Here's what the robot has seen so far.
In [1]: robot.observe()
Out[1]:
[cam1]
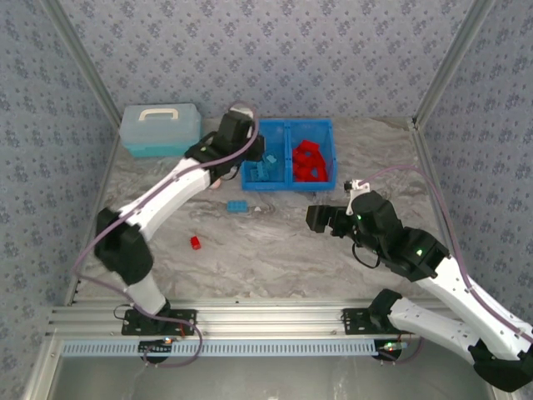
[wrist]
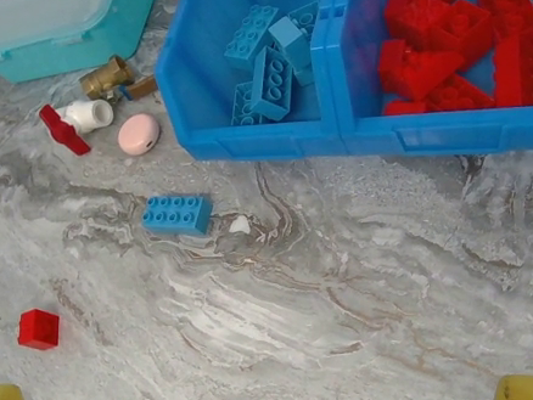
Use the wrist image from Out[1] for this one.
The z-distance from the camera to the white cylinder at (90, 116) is 54.6 cm.
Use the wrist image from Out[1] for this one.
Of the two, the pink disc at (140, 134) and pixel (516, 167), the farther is the pink disc at (140, 134).
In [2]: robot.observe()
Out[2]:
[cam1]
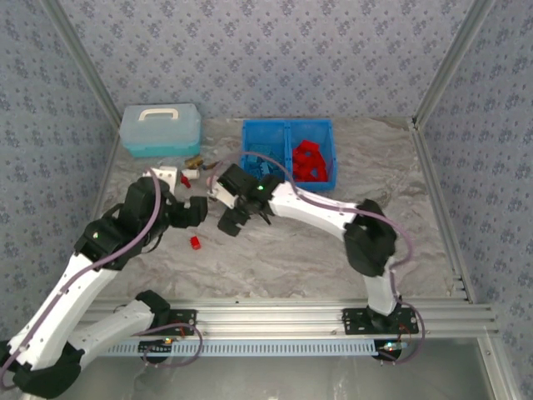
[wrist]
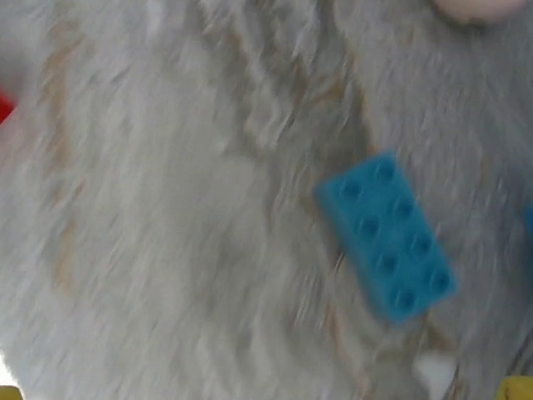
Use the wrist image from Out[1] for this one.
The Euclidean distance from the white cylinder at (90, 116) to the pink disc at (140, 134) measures 7.4 cm.
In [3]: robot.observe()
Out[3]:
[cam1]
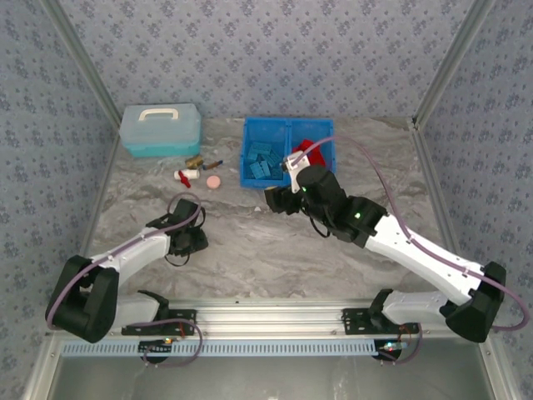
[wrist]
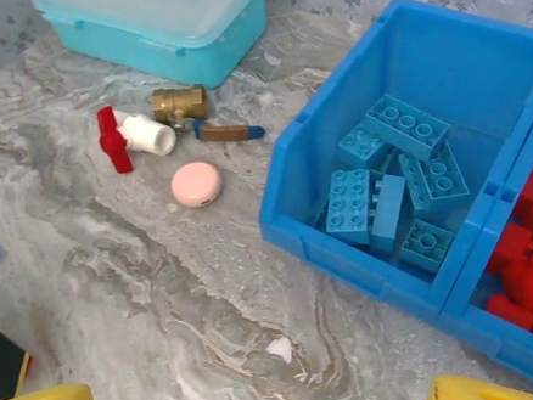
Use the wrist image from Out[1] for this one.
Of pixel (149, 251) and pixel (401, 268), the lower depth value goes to pixel (401, 268).
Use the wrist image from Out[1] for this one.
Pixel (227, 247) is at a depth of 42.8 cm.
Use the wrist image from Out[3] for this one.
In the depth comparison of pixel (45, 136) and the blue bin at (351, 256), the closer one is the blue bin at (351, 256).
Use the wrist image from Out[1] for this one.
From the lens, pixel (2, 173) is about 63.2 cm away.
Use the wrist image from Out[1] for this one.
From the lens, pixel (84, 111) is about 55.0 cm away.
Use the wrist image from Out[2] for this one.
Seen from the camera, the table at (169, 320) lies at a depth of 19.6 cm.
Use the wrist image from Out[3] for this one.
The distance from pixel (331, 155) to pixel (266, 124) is 11.4 cm.
